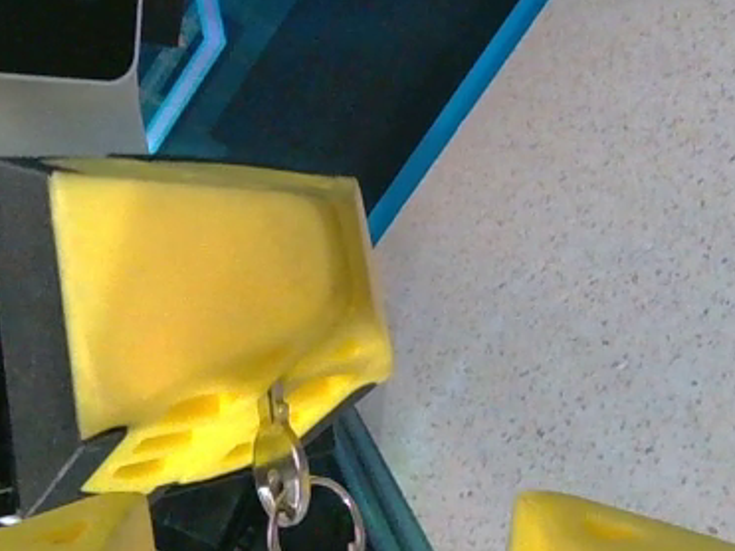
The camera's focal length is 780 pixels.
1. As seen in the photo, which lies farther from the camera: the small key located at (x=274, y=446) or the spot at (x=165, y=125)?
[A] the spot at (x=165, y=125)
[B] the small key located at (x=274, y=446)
A
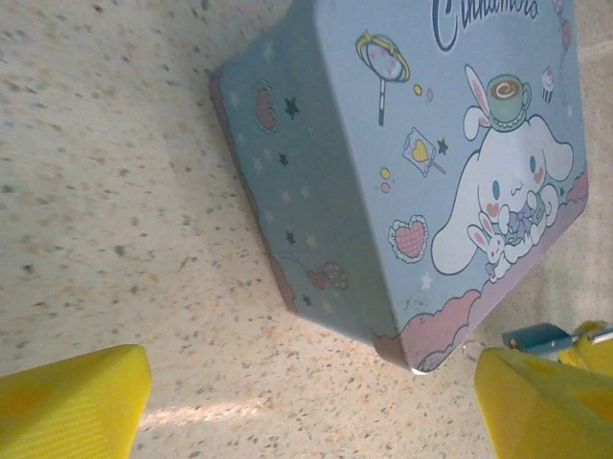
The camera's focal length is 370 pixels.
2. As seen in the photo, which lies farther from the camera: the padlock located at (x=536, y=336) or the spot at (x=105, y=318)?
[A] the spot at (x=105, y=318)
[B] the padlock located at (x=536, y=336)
B
